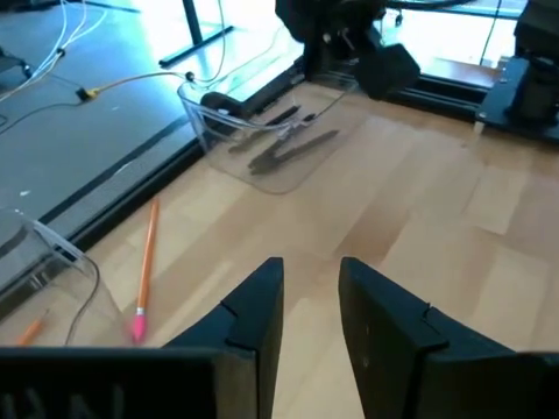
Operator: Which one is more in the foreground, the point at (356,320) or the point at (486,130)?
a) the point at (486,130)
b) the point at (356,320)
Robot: b
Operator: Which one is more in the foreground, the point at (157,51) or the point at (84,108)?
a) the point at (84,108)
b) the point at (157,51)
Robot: a
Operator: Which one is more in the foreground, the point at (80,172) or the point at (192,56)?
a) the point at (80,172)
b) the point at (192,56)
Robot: a
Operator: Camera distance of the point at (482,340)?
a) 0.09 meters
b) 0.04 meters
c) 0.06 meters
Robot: c
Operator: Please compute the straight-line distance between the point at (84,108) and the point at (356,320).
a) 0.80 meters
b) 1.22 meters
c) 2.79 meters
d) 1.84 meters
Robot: c
